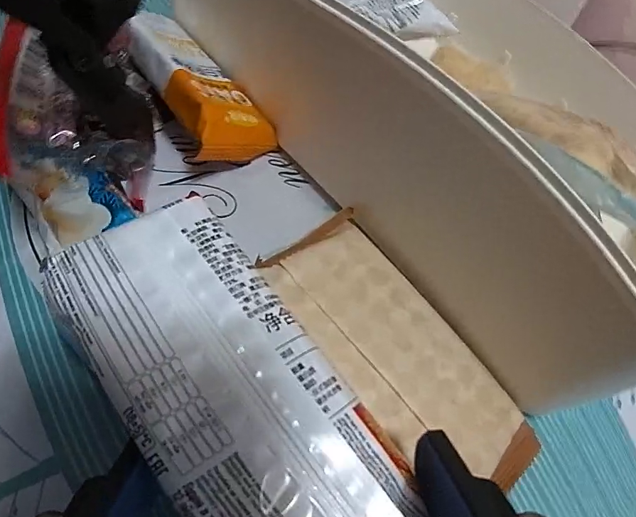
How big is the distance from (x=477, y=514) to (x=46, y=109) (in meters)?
0.175

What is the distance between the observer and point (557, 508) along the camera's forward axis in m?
0.146

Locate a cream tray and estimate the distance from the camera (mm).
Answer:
(430, 173), 145 mm

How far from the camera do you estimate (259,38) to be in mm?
175

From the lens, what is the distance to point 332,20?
0.141 metres

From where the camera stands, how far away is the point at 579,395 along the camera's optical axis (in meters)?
0.131

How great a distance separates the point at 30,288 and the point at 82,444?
6.7 centimetres

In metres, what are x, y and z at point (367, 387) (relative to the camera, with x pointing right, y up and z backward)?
(0.017, -0.043, -0.141)

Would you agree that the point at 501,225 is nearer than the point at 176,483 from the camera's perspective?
No

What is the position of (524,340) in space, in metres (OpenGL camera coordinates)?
(0.075, -0.027, -0.143)

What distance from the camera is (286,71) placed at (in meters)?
0.175

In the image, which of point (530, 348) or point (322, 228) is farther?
point (322, 228)

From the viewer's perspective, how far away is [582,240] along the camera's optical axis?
10.9 cm

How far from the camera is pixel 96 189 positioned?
0.146 metres

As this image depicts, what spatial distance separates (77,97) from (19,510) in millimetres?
137

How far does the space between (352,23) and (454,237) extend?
0.083 m

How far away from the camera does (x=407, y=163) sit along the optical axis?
0.497 feet

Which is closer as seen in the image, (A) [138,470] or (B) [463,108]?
(A) [138,470]
